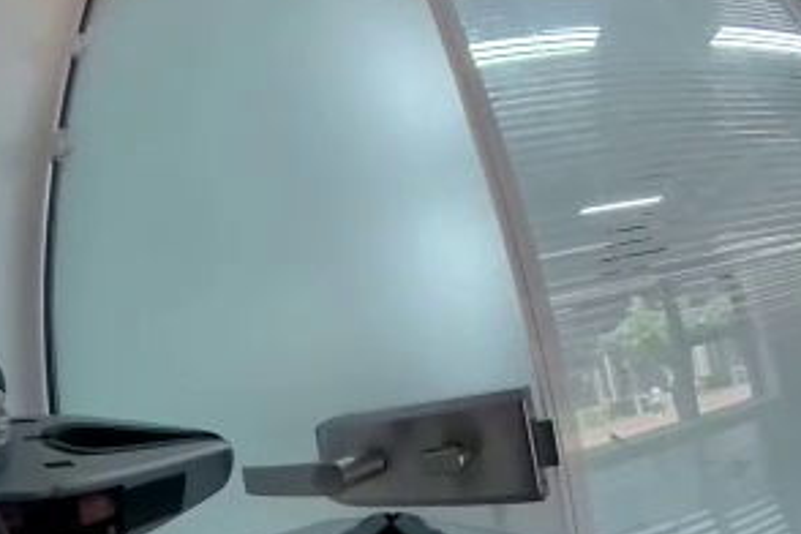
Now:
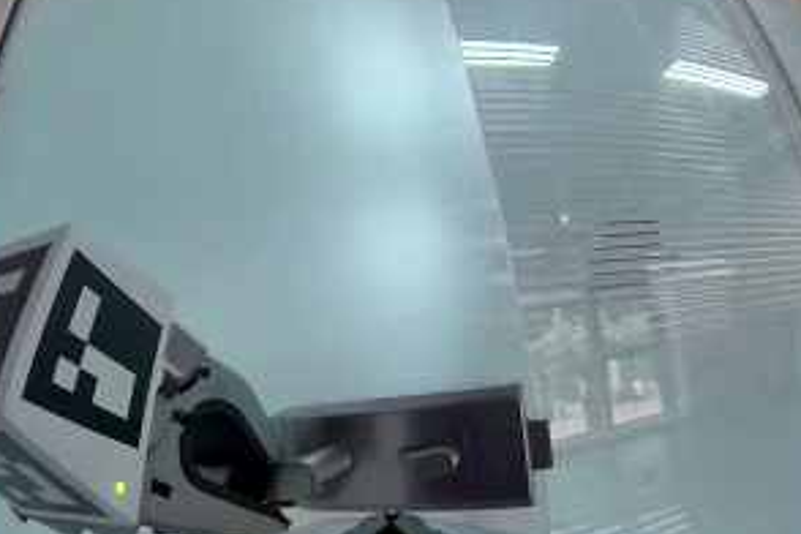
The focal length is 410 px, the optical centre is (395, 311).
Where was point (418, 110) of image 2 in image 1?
[438, 124]
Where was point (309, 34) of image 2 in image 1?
[334, 67]
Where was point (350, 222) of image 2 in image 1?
[387, 236]
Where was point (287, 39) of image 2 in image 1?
[316, 75]
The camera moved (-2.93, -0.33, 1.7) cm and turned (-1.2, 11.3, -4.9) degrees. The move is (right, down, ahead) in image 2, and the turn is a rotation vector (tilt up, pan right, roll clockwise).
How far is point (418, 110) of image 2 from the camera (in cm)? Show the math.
Match in image 1: (438, 124)
Lens distortion: too large to triangulate
Estimated depth: about 27.4 cm
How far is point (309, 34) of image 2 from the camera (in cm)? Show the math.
Match in image 1: (334, 67)
Lens distortion: too large to triangulate
Estimated depth: about 30.7 cm
